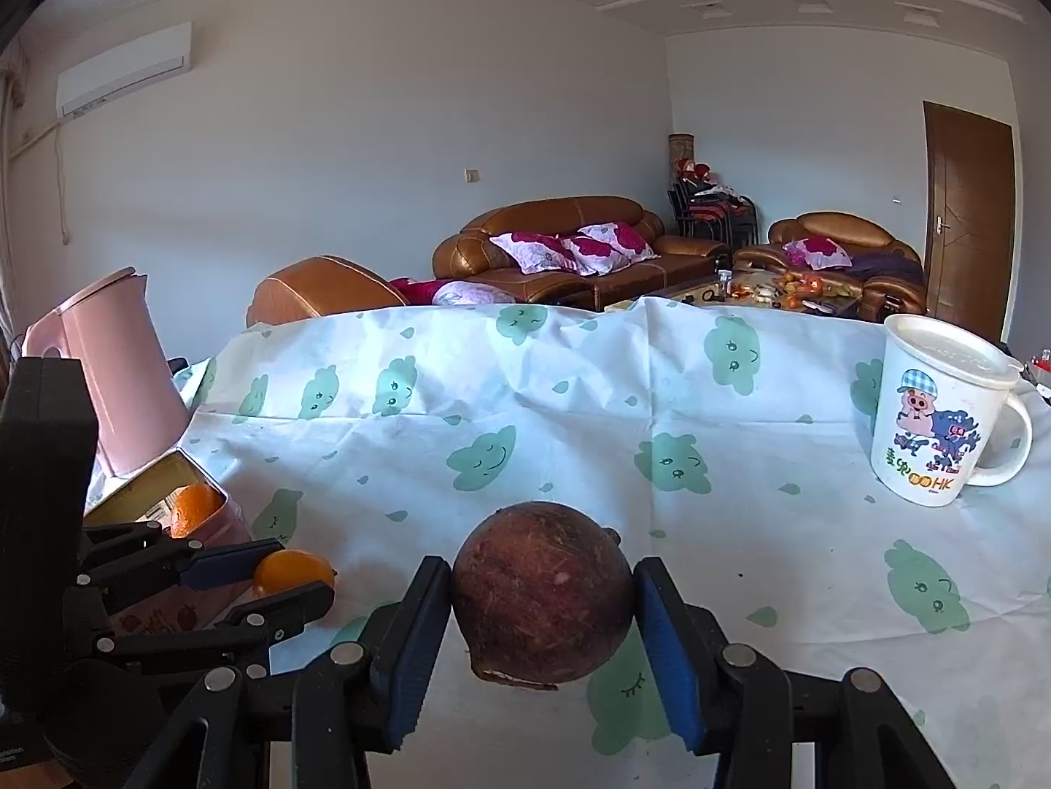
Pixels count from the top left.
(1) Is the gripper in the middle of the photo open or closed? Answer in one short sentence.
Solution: It is partly open, with its jaws closed around an object.
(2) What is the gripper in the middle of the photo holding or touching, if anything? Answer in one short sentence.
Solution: It is holding a round, reddish-brown fruit.
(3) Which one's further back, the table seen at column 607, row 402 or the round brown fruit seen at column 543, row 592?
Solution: table
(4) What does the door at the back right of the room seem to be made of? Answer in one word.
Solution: Wood
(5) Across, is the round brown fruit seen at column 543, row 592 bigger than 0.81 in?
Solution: Yes.
